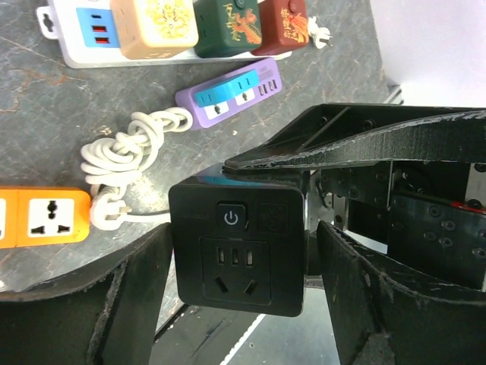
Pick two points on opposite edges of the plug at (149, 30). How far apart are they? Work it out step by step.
Actual span ≈ 7.4 cm
Edge pixels: (117, 30), (197, 30)
Span in the image = 197 - 117 = 80 px
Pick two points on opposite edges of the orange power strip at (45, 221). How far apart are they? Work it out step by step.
Actual span ≈ 5.0 cm
Edge pixels: (45, 188), (45, 244)
Span in the image = 244 - 188 = 56 px
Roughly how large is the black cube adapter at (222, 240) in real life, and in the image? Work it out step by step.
Actual span ≈ 5.8 cm
Edge pixels: (173, 240), (304, 240)
Span in the image = 304 - 173 = 131 px
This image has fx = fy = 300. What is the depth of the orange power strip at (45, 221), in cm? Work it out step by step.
Distance from the camera = focal length * actual span / span in the image = 300 * 5.0 / 56 = 26.8 cm
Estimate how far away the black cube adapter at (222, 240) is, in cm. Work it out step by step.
Distance from the camera = focal length * actual span / span in the image = 300 * 5.8 / 131 = 13.3 cm
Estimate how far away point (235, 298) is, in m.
0.134
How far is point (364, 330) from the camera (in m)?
0.075
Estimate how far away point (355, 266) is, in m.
0.085
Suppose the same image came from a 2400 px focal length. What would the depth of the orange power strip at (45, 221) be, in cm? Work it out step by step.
Distance from the camera = focal length * actual span / span in the image = 2400 * 5.0 / 56 = 214.3 cm
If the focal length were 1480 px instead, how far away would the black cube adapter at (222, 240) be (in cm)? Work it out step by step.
Distance from the camera = focal length * actual span / span in the image = 1480 * 5.8 / 131 = 65.5 cm
